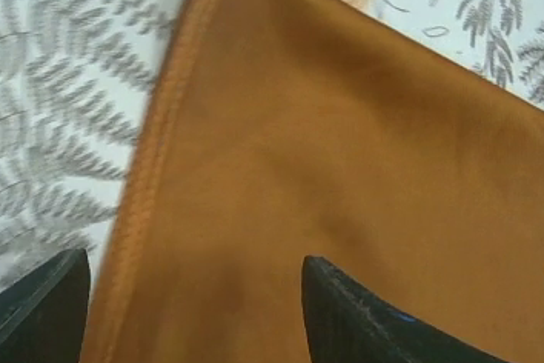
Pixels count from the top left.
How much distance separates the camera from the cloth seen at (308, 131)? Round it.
From where the picture was taken, the cloth seen at (308, 131) is about 22 cm away.
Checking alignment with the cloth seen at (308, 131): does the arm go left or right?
Compared with the jaws, the cloth seen at (308, 131) is off to the right.
